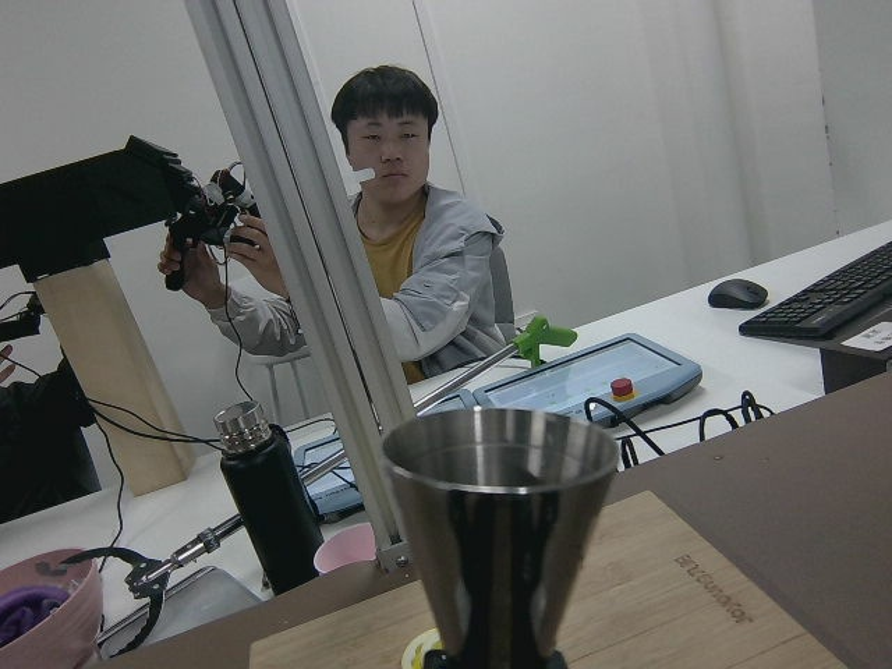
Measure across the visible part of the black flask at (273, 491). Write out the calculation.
Real size ≈ 6.6 cm
Edges: (237, 506), (299, 482)
Apparent size = √((299 − 237)² + (506 − 482)²) = 66 px
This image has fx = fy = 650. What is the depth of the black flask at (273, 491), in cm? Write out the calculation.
Depth = focal length × real size ÷ apparent size = 650 × 6.6 ÷ 66 = 65.0 cm
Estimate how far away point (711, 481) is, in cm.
53.8
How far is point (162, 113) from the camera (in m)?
2.16
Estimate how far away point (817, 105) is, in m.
1.94
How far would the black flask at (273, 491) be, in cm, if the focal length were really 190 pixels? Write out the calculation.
Depth = focal length × real size ÷ apparent size = 190 × 6.6 ÷ 66 = 19.0 cm
